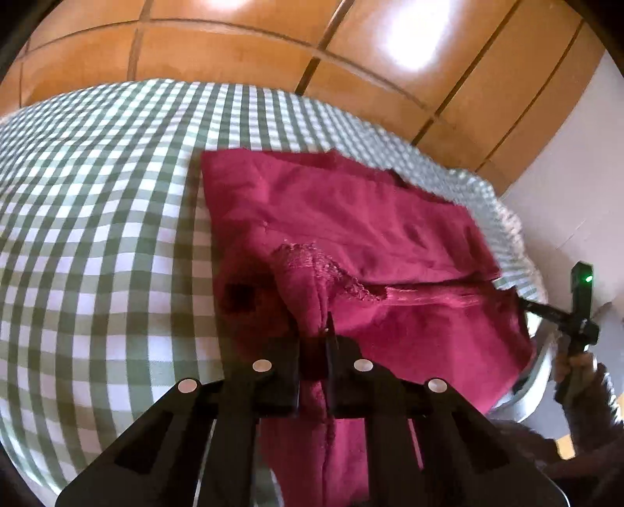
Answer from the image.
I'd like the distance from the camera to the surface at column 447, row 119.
Close to 54 cm.
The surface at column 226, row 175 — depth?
Its depth is about 19 cm.
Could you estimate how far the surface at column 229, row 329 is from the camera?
It's about 14 cm away.
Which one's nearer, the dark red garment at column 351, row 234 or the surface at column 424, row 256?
The nearer one is the dark red garment at column 351, row 234.
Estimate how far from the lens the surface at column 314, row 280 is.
Somewhere near 11 cm.
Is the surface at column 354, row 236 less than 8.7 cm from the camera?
no
